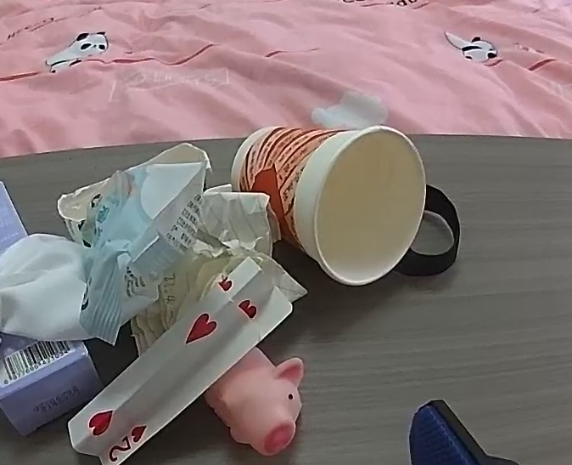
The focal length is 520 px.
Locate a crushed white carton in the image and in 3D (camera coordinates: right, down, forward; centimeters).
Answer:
[228, 233], at (-2.5, 0.0, 22.9)

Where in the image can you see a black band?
[440,241]

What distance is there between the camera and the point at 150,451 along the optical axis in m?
0.20

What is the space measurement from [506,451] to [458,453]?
13.2 cm

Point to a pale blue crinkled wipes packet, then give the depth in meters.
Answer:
(126, 267), 0.166 meters

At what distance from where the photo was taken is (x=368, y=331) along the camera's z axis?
243mm

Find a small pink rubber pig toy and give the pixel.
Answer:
[262,394]

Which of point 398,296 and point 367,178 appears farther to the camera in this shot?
point 398,296

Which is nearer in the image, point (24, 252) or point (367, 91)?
point (24, 252)

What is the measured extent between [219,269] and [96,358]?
0.07 m

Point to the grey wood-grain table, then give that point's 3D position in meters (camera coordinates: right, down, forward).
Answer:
(542,369), at (0.127, 0.063, 0.226)

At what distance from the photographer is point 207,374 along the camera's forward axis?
0.19 metres

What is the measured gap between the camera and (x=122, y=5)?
83.8 cm

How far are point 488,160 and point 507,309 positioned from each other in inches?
5.31

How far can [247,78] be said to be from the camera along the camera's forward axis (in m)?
0.59

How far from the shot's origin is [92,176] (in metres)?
0.33

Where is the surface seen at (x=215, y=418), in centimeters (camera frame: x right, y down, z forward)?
(-2.8, 7.8, 20.8)

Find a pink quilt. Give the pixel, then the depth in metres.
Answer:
[245, 29], 0.688 metres

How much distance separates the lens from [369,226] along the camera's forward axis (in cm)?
24.2

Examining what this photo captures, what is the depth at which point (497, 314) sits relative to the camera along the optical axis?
0.25 m

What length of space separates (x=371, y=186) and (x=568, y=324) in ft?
0.43

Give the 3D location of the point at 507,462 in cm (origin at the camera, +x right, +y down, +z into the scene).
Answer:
(4.3, 4.2, 8.5)

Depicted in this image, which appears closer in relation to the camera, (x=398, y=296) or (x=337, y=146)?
(x=337, y=146)
